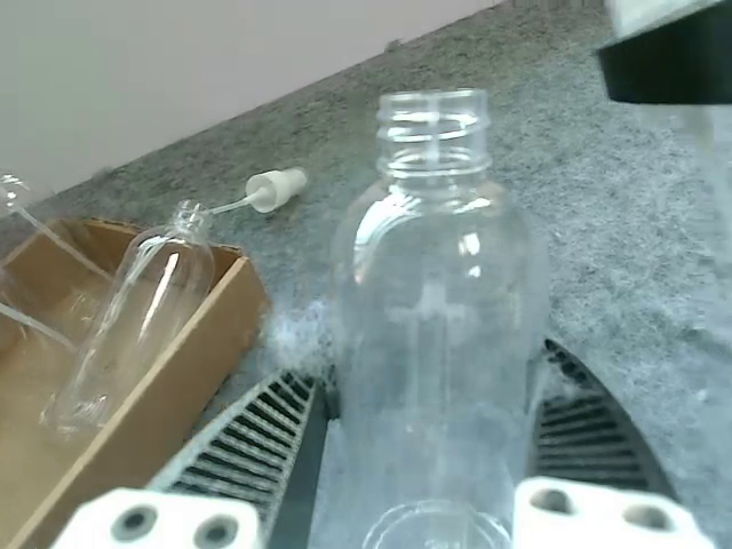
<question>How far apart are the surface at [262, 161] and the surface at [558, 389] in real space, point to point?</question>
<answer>31.9 cm</answer>
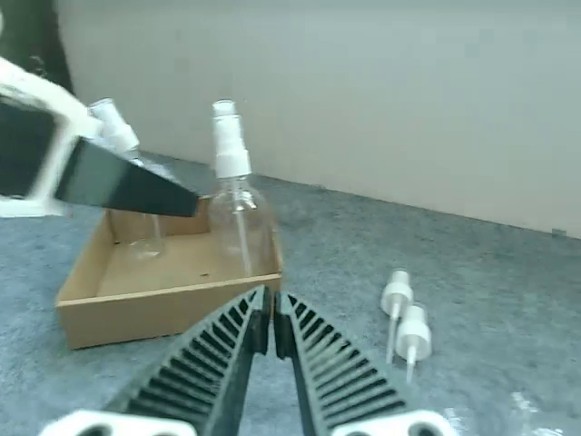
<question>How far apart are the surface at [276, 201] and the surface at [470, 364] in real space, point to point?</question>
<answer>28.9 cm</answer>
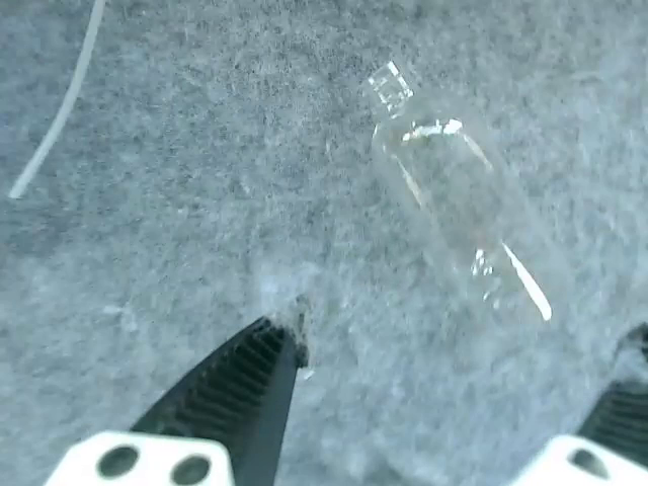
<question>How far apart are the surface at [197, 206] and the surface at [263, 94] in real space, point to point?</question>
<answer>5.2 cm</answer>
